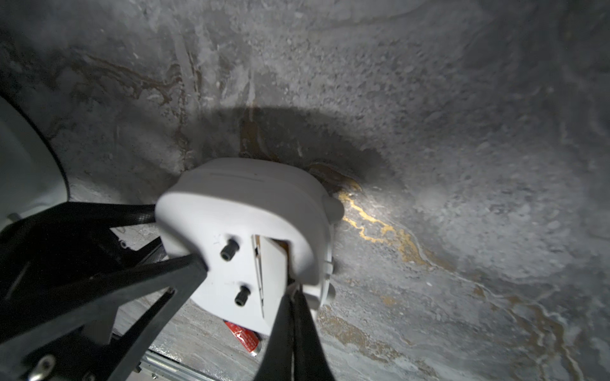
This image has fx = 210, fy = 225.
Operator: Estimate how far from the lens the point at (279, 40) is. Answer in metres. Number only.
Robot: 0.091
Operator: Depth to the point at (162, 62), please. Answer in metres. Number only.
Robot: 0.113
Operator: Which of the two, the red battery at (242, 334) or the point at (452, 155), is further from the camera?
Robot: red battery at (242, 334)
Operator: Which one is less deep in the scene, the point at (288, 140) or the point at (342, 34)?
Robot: point at (342, 34)
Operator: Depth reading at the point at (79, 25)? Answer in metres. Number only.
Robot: 0.118
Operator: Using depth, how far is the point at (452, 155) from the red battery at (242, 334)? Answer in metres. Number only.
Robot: 0.210
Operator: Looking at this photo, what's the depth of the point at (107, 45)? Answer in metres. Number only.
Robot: 0.119
